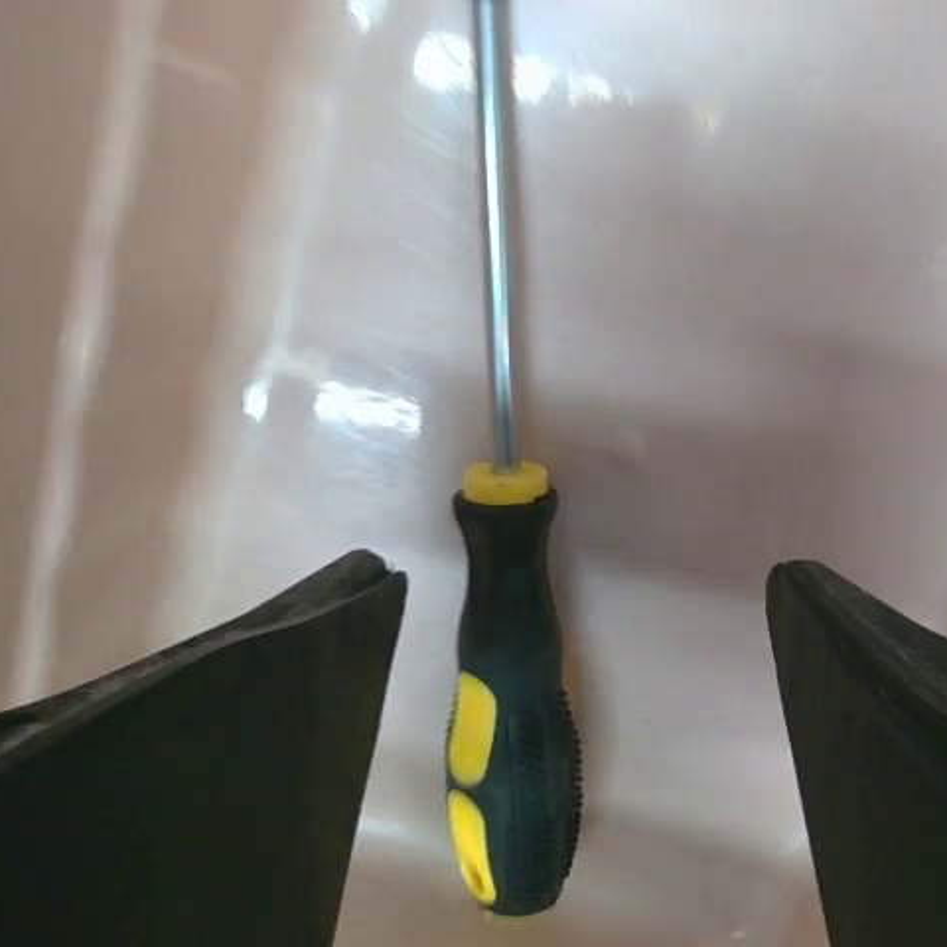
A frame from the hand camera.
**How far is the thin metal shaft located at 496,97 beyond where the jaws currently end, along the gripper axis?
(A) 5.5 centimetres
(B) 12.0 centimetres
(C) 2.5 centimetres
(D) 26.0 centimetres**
(A) 5.5 centimetres

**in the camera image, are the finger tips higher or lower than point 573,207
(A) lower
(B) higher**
(A) lower

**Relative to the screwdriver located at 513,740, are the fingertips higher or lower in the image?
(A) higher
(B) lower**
(A) higher

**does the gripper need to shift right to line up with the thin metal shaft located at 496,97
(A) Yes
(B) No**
(B) No

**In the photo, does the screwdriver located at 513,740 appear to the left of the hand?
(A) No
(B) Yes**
(B) Yes

